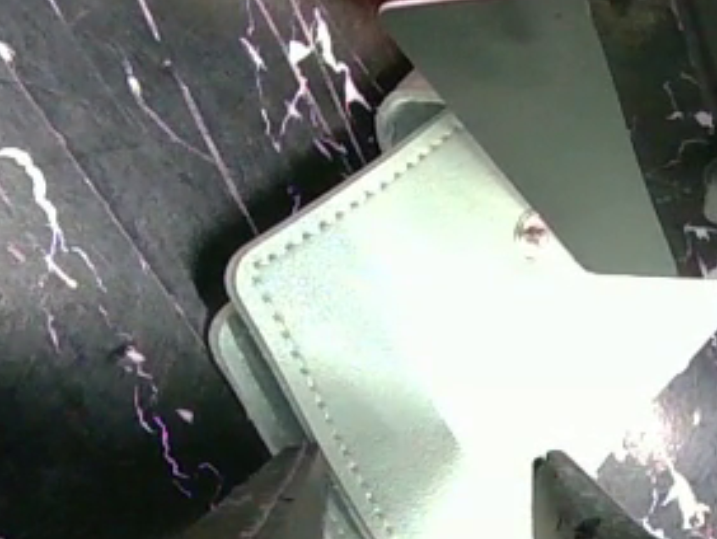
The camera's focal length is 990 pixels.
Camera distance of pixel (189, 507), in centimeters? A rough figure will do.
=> Around 14cm
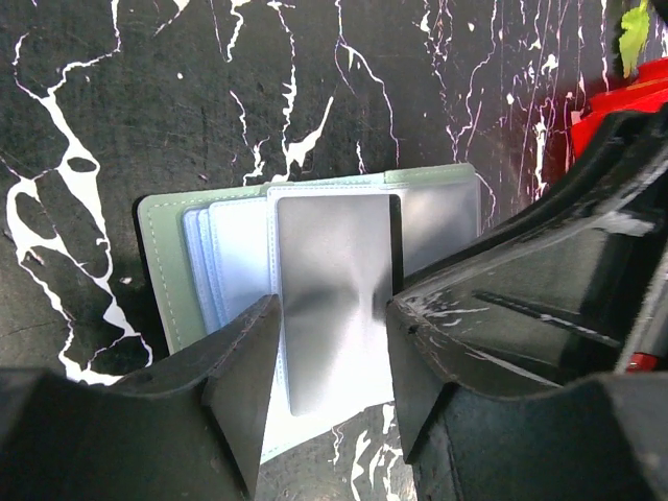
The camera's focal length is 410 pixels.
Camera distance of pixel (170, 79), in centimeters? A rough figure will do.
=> Around 14cm
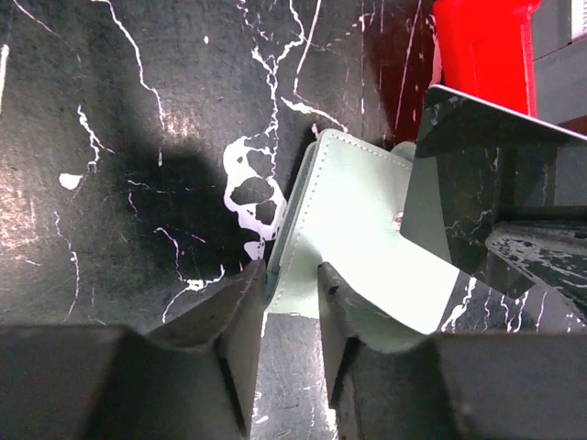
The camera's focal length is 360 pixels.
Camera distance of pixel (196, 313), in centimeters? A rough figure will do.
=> Around 9cm
